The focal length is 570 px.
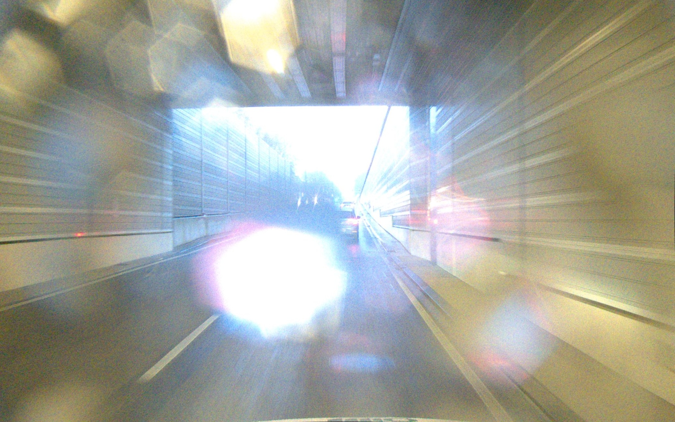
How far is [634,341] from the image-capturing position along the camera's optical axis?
5104 millimetres

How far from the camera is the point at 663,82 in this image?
15.2 feet

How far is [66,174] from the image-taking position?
12033 millimetres

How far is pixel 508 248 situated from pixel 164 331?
5.18 m

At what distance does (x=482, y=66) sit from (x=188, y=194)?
1460cm

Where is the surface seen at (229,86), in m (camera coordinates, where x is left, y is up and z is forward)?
(3.35, 3.40, 16.68)

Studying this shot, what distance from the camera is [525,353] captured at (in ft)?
19.9

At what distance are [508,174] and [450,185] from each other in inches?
189

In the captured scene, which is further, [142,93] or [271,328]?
[142,93]

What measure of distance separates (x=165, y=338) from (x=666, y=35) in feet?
19.0

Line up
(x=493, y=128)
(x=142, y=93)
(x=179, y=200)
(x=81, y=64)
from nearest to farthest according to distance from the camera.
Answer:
(x=493, y=128), (x=81, y=64), (x=142, y=93), (x=179, y=200)

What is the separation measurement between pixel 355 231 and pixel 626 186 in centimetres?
2007

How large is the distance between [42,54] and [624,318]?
1090cm

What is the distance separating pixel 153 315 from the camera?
8044mm

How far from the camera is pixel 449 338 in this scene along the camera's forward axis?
6905 millimetres

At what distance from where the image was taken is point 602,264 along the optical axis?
5701 millimetres

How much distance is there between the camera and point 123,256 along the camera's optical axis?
1499 centimetres

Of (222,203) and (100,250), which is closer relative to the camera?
(100,250)

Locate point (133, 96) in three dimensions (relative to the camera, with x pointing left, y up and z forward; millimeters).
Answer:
(5806, 2921, 15703)

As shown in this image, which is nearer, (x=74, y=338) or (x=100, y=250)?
(x=74, y=338)

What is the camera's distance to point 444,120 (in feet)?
47.4

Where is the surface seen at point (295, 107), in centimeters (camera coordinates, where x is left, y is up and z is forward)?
(162, 323, 1924)

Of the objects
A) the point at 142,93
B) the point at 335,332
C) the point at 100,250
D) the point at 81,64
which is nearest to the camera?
the point at 335,332
